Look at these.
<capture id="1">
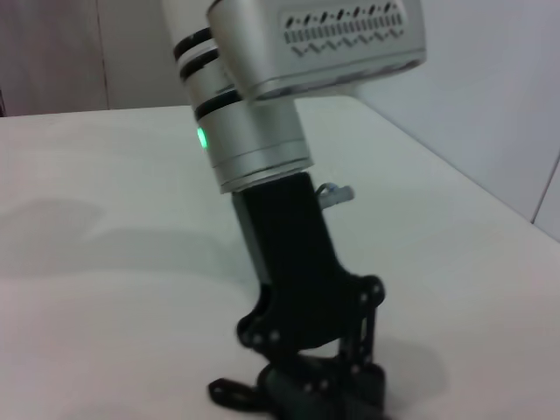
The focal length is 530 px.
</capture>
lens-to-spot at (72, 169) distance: 57.6 centimeters
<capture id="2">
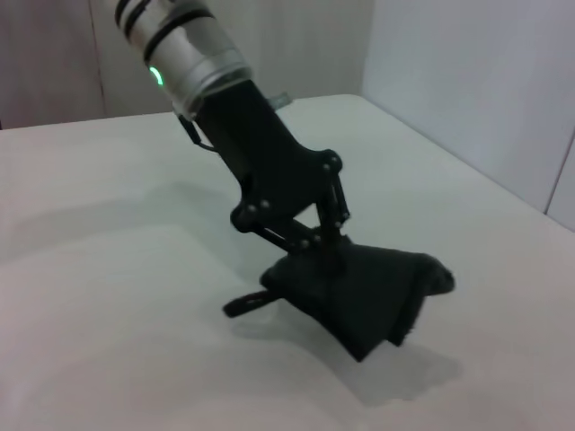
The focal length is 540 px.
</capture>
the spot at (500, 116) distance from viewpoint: 61.4 centimeters
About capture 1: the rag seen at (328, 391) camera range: 29.1 centimeters
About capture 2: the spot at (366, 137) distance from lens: 72.2 centimeters
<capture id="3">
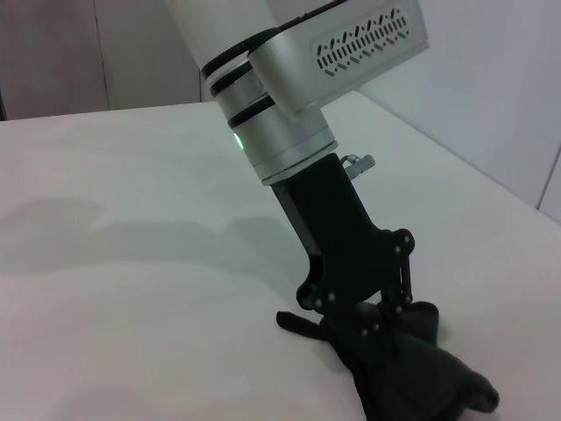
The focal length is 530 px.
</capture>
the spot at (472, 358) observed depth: 39.6 centimeters
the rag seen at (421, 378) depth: 32.7 centimeters
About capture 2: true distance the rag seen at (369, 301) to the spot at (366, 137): 42.5 centimeters
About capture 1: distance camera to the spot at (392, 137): 73.7 centimeters
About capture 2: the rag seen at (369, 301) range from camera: 32.9 centimeters
